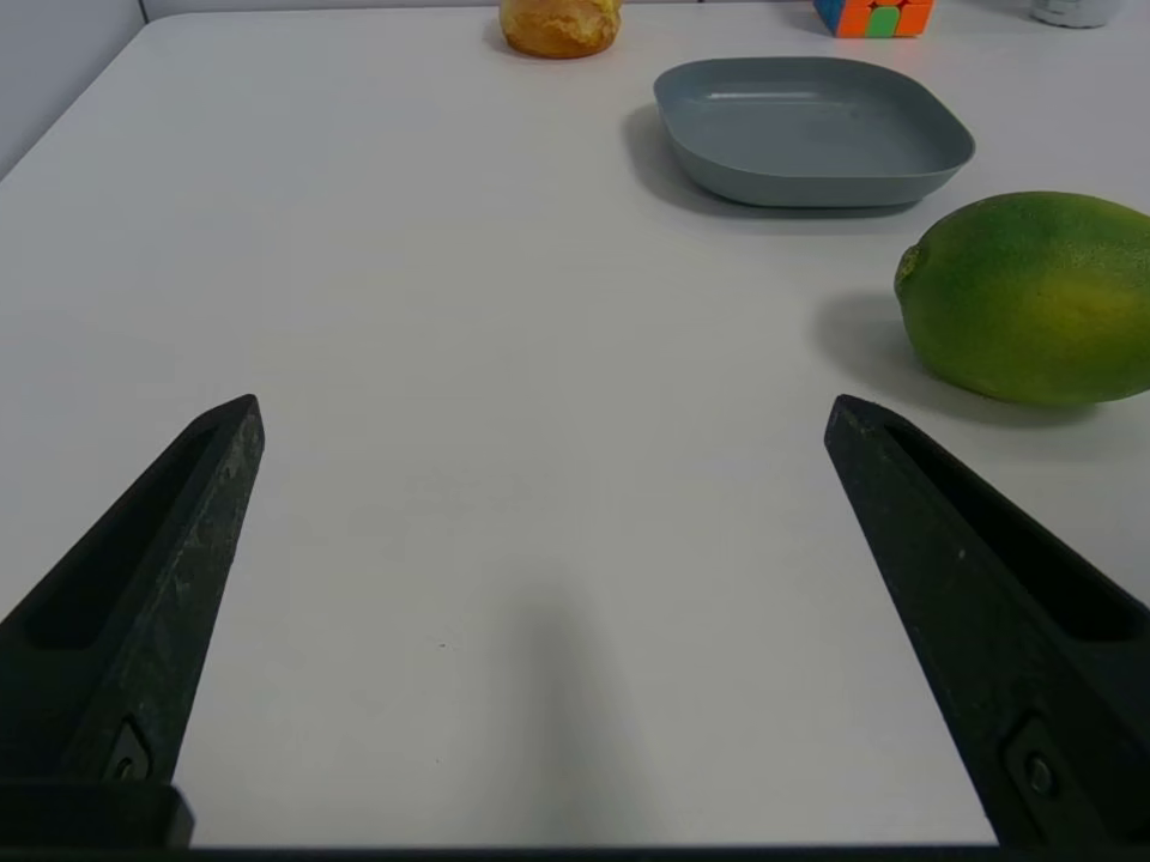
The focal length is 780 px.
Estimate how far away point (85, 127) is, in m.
0.42
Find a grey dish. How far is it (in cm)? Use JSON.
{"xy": [798, 129], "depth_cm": 38.8}
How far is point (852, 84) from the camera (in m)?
0.40
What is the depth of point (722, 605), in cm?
19.8
